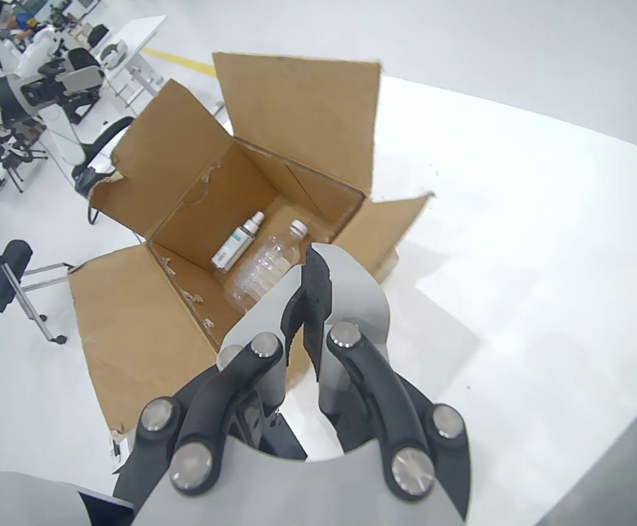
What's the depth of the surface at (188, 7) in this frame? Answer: 372.1 centimetres
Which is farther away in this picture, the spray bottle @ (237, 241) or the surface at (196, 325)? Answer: the spray bottle @ (237, 241)
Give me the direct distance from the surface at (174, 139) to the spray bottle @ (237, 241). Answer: 20.0 centimetres
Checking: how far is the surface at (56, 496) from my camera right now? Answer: 41.9 centimetres
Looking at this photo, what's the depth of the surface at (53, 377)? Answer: 166.5 centimetres
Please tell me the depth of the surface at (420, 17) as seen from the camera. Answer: 165.1 centimetres
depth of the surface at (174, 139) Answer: 44.4 centimetres
